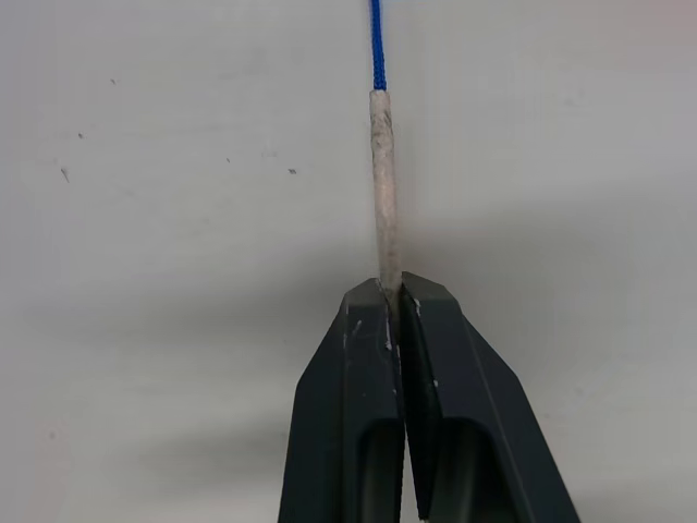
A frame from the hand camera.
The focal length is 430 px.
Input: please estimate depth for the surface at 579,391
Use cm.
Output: Around 10.5 centimetres.
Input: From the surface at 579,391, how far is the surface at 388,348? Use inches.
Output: Around 2.6 inches.
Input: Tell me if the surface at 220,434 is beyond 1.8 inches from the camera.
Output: Yes.
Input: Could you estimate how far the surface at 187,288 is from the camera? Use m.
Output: Around 0.106 metres.
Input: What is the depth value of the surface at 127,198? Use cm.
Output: Around 10.4 centimetres.
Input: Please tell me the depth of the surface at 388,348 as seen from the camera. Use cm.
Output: Around 6.8 centimetres.
